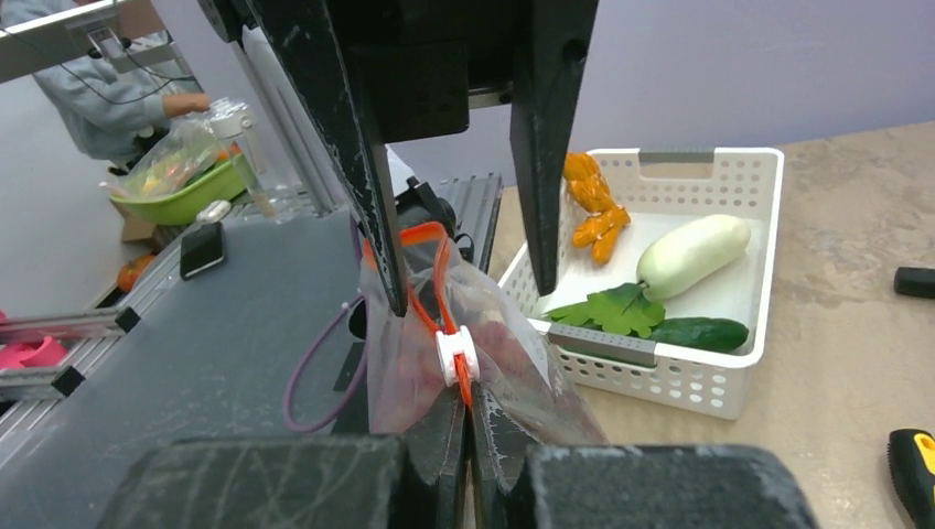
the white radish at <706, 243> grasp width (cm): 5.2
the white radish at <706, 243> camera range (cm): 44.8
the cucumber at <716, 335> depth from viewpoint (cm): 39.0
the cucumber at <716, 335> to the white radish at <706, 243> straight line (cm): 10.0
